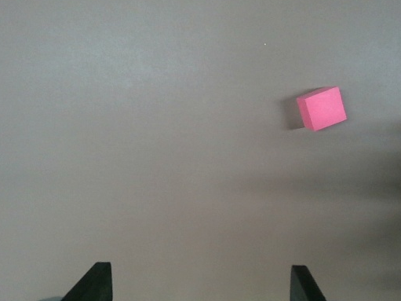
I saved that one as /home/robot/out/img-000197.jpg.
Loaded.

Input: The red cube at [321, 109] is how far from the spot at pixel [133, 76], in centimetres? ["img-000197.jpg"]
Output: 34.2
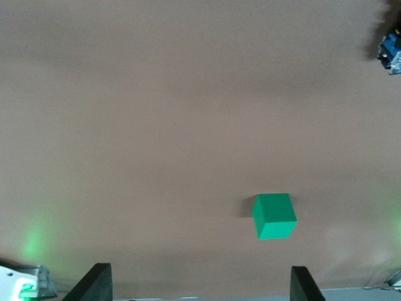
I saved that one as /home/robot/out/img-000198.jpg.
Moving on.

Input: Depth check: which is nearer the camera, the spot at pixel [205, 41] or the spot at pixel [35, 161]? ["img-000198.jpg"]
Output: spot at pixel [205, 41]
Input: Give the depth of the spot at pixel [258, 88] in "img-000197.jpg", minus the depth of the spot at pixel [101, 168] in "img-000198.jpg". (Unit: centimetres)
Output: 18.6
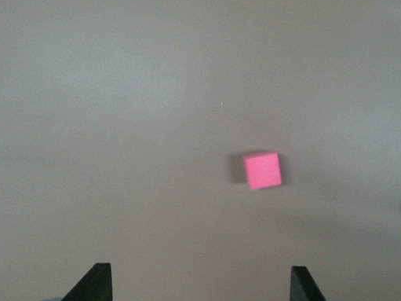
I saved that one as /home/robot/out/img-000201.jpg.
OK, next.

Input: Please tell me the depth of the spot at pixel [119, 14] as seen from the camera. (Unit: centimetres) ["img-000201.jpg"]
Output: 61.5
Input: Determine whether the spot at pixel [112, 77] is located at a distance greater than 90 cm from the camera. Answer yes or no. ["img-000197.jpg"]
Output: No.
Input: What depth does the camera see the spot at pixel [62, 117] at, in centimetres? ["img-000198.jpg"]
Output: 32.2
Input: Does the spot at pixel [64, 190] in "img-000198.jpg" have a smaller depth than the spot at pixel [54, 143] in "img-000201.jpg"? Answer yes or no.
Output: Yes.
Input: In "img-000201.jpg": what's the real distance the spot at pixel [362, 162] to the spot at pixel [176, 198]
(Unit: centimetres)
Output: 39.1
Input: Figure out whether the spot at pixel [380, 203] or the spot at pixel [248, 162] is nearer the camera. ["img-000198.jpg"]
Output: spot at pixel [248, 162]
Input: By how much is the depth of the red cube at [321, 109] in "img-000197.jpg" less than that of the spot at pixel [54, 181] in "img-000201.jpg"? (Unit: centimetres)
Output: 14.5
